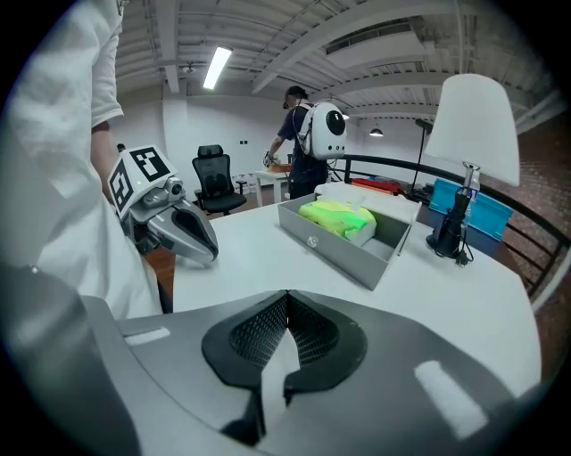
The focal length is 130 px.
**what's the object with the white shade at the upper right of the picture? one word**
Lamp

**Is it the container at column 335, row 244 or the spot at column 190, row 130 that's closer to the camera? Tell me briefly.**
The closer one is the container at column 335, row 244.

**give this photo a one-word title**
Workspace

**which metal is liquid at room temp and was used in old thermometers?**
Mercury

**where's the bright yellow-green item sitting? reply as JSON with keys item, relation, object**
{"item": "yellow-green item", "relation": "in", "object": "grey box"}

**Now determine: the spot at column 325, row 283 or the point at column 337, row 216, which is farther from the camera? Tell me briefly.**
That would be the point at column 337, row 216.

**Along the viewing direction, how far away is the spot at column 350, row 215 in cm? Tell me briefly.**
Somewhere near 21.2 centimeters.

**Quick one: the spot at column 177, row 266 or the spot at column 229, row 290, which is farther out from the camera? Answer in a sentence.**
The spot at column 177, row 266 is the more distant one.

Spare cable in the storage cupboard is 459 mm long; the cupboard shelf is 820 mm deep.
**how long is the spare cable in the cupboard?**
459 mm

